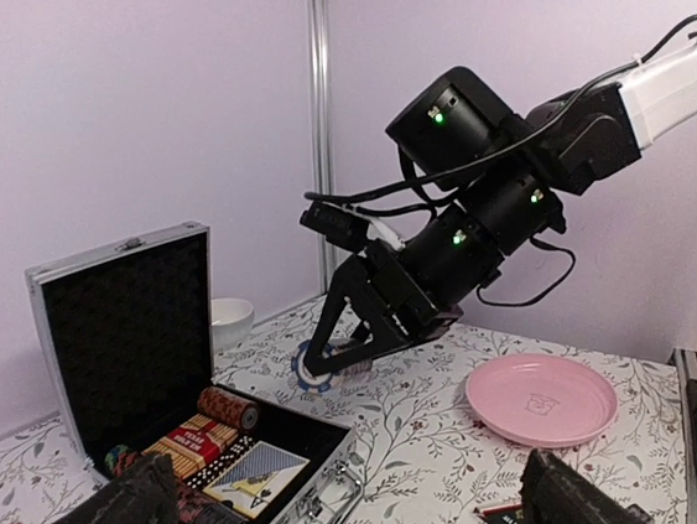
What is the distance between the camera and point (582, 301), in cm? 65.7
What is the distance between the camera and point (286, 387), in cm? 56.0
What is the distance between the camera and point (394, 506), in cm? 34.8
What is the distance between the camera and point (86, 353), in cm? 33.9
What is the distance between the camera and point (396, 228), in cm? 84.8
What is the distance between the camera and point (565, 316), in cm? 68.2
